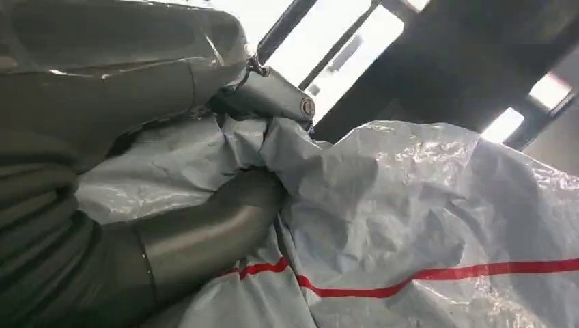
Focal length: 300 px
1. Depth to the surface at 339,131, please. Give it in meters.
0.378 m
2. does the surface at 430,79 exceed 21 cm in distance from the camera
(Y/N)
Y
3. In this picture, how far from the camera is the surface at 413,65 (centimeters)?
35.5 cm
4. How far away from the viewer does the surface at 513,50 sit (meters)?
0.326 m
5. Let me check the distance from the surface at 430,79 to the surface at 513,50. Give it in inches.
3.5 in
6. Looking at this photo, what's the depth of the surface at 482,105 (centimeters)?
33.6 cm
